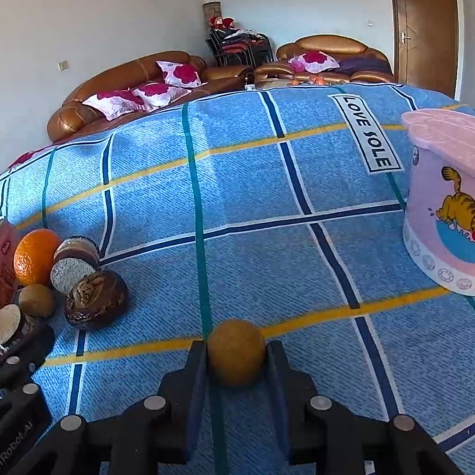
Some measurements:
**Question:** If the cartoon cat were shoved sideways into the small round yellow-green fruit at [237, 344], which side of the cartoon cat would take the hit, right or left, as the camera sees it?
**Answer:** left

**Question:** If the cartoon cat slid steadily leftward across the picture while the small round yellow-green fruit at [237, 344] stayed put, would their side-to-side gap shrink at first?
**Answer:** yes

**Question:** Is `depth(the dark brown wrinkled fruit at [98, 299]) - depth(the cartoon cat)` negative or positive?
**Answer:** positive

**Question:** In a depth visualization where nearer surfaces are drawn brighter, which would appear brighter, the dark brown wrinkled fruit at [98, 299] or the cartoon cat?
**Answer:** the cartoon cat

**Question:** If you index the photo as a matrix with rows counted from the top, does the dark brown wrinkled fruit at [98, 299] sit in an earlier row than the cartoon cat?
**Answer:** no

